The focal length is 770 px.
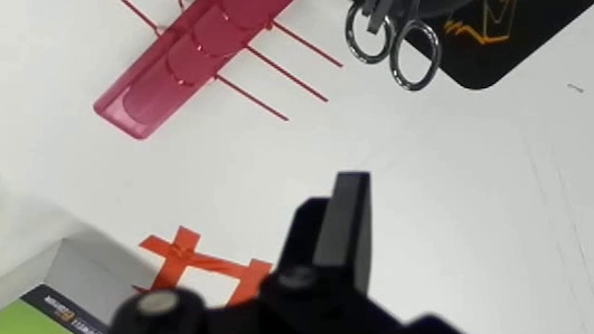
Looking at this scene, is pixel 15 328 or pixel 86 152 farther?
pixel 15 328

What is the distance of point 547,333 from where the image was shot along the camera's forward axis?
0.70 m

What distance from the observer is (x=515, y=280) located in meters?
0.66

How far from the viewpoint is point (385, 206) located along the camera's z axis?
2.006 feet

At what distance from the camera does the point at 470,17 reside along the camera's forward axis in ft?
1.61

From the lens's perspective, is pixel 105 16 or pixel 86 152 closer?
pixel 105 16

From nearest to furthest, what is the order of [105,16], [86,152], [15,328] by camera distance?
[105,16]
[86,152]
[15,328]

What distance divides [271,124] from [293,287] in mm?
458

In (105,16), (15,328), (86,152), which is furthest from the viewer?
(15,328)

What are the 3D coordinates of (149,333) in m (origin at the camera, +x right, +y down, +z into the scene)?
(-0.019, 0.022, 0.109)

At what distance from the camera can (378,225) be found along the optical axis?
62.5 cm

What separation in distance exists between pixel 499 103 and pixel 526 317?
0.806 feet

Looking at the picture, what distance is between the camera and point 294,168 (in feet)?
1.95

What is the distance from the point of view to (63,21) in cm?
53.0

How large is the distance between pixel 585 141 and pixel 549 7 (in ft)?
0.40

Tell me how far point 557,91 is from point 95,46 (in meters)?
0.32

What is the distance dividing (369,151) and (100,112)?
0.19 meters

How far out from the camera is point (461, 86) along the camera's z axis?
529 mm

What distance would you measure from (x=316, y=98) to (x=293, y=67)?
0.03 metres

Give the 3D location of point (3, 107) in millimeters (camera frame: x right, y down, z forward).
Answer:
(-203, -44, 583)

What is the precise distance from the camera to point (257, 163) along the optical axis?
0.60 metres

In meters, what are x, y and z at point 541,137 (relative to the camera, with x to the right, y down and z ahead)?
(0.183, -0.021, 0.551)
